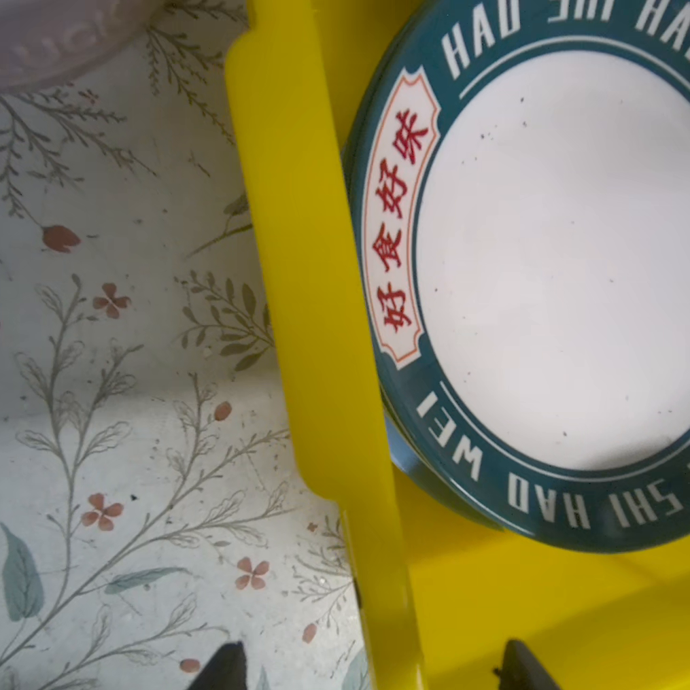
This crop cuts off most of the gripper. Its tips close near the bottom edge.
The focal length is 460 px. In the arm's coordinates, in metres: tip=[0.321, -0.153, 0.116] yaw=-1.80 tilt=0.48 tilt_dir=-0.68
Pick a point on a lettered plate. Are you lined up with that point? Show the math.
Lettered plate: pixel (592, 181)
Spot straight below the gripper: (355, 649)
Offset right in the picture ~ 0.105 m
Offset up in the picture ~ 0.129 m
Picture right, in the arm's axes = (cos(yaw), sin(yaw)) = (cos(-1.80), sin(-1.80)) = (-0.227, -0.974)
Picture up, in the arm's axes = (-sin(yaw), cos(yaw)) = (0.974, -0.227)
Move = offset right * picture right + offset up * picture up = 0.105 * (-0.227, -0.974) + 0.129 * (0.974, -0.227) = (0.102, -0.132) m
Goal = tip + move = (0.321, -0.153) + (0.102, -0.132) = (0.423, -0.285) m
Distance to move = sqrt(0.102**2 + (-0.132)**2) = 0.167 m
Lined up (within 0.02 m)? 0.167 >= 0.02, so no
